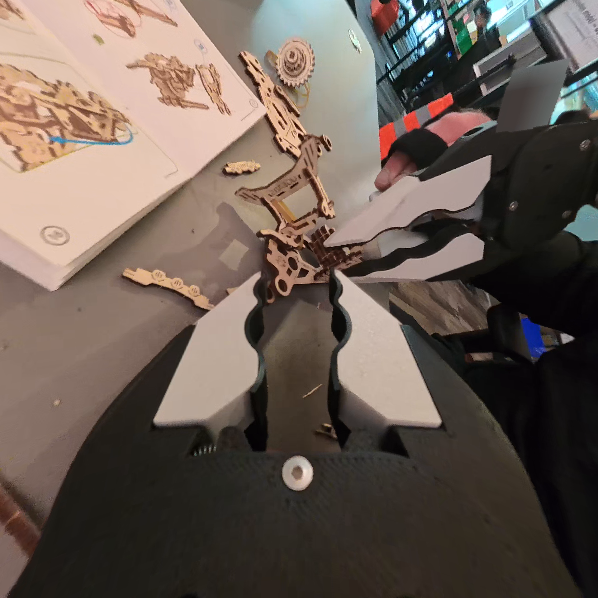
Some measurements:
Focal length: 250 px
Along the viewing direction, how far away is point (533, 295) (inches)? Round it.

Roughly 12 in from the viewpoint.

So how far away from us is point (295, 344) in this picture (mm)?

The depth is 170 mm.

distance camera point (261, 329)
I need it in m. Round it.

I'd estimate 0.11 m.

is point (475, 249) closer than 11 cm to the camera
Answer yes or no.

No.

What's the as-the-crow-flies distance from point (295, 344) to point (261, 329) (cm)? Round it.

It's about 6 cm.

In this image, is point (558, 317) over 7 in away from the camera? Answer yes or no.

Yes.

